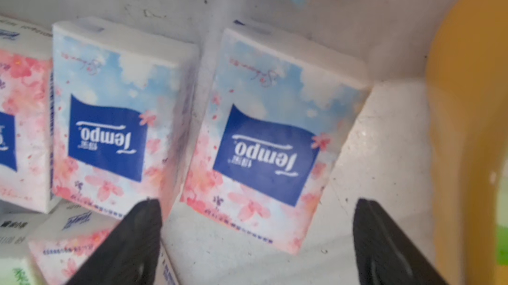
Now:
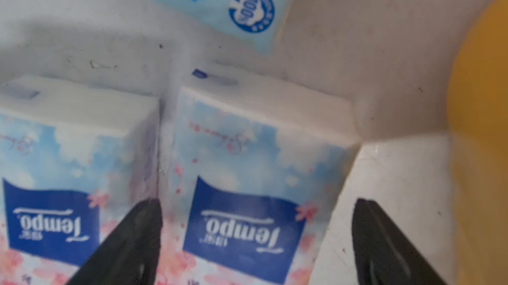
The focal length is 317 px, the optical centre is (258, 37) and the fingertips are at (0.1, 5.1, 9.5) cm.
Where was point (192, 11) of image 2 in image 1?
out of view
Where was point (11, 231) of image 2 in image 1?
[72, 141]
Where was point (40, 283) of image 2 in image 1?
[89, 189]
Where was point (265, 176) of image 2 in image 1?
[289, 107]
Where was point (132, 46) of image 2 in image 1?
[181, 0]
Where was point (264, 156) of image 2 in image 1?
[290, 90]
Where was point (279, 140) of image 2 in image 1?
[303, 77]
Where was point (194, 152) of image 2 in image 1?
[231, 83]
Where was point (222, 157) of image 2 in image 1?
[255, 88]
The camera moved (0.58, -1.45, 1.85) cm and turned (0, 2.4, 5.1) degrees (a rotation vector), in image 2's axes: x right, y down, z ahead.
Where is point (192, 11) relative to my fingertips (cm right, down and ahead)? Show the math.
Same point in image 1: out of view, so can't triangulate
Estimated depth ≈ 7.8 cm
Right of the camera = (x − centre x) × depth / focal length = (192 − 258) × 7.8 / 317 = -1.6 cm
Down from the camera = (y − centre y) × depth / focal length = (11 − 37) × 7.8 / 317 = -0.6 cm
Offset = (right, down, depth) − fingertips = (-1.6, -0.6, 7.8) − (0.1, 5.1, 9.5) = (-1.7, -5.7, -1.7) cm
Between the fingers? no
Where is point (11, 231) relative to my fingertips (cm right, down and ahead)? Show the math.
Same point in image 1: (72, 141)
Lens distortion: small
With the camera's turn undone = (72, 141) rotated by (0, -2.4, -5.1) degrees = (64, 161)
Shift in y = 161 − 231 = -70 px
Pixels from centre = 161 − 37 = 124 px
Depth = (focal length × move down − pixels from centre × move ahead) / shift = (317 × (-1.45) − 124 × 1.85) / (-70) = (-459.65 − 229.4) / (-70) = -689.05 / (-70) = 9.8 cm
Right of the camera ≈ -7.7 cm
Down from the camera ≈ 5.6 cm
Offset = (right, down, depth) − fingertips = (-7.7, 5.6, 9.8) − (0.1, 5.1, 9.5) = (-7.8, 0.5, 0.3) cm
Between the fingers? no
